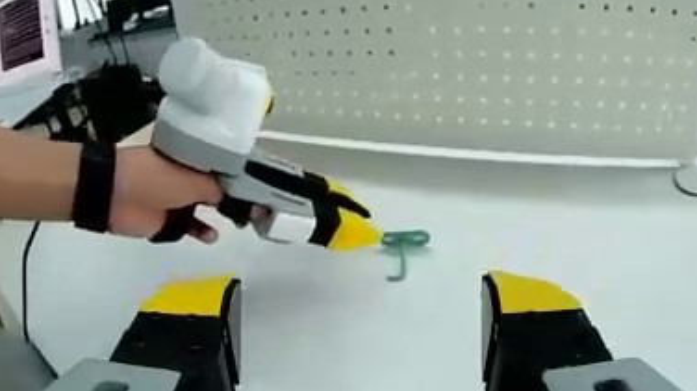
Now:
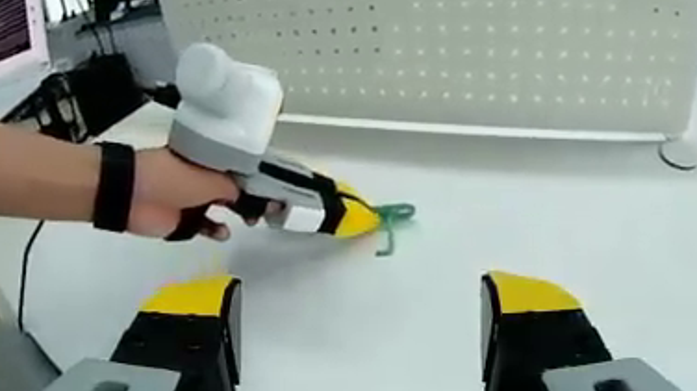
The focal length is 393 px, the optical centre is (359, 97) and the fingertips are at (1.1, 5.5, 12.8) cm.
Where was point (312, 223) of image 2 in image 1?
[302, 232]
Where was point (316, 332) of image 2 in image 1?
[321, 351]
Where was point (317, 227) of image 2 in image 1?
[308, 236]
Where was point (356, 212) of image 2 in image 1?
[352, 224]
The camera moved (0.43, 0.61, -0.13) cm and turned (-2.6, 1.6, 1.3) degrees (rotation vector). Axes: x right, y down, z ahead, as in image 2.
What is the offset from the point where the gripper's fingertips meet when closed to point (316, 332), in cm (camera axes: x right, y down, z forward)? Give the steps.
In image 1: (321, 351)
Lens distortion: too large to triangulate
Depth ≈ 23.7 cm
Right of the camera ≈ -3.1 cm
Down from the camera ≈ 16.4 cm
From the fingertips = (right, down, depth) - fingertips = (-3.1, 16.4, 23.7) - (1.1, 5.5, 12.8) = (-4.2, 10.9, 10.9) cm
Would closing now pinch that exact spot? no
